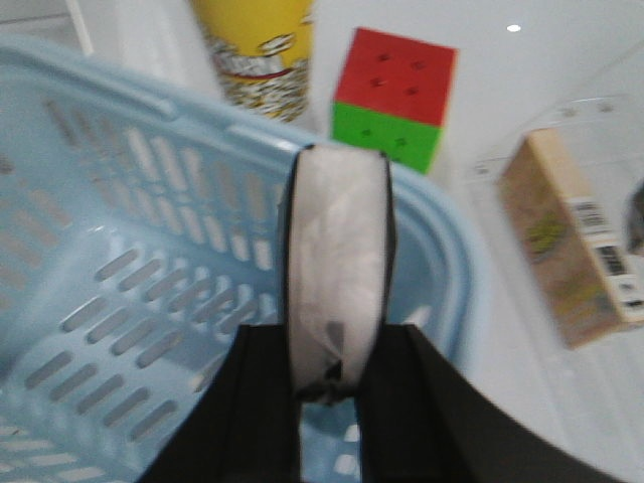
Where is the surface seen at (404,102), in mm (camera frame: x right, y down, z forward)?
(67, -100, 388)

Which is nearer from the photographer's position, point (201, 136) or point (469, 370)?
point (469, 370)

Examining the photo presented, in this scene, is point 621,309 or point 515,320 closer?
point 621,309

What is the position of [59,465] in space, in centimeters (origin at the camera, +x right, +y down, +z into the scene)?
(-15.9, 14.5, 30.7)

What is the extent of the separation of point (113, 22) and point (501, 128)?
0.424 metres

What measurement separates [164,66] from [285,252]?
47.3 centimetres

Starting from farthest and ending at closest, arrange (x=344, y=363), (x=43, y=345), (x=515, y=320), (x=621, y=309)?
(x=515, y=320)
(x=43, y=345)
(x=621, y=309)
(x=344, y=363)

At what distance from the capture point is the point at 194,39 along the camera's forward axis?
21.04 inches

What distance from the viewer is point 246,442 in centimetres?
7.5

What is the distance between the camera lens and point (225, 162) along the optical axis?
27.8 cm

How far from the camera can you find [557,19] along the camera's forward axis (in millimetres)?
568

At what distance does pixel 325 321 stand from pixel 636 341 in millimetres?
410

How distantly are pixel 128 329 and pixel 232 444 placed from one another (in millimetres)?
341

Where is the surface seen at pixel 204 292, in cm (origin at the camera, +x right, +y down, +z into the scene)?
(-9.2, 5.1, 40.1)

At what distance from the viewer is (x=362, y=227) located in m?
0.094

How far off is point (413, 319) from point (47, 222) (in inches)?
11.18

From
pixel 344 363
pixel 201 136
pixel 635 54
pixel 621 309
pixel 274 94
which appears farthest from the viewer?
pixel 635 54

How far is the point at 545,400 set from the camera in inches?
15.07

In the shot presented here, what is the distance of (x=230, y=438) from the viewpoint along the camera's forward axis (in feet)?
0.249

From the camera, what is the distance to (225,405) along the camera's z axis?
8.4 centimetres

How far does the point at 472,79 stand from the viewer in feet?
1.724

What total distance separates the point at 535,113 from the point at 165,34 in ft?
1.299
